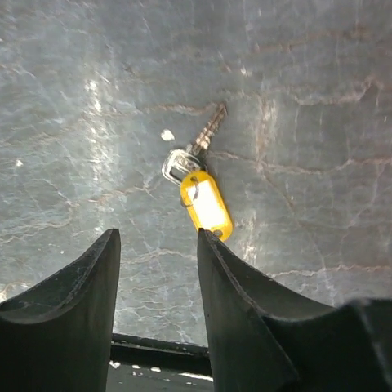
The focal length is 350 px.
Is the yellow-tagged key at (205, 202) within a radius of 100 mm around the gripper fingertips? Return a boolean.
True
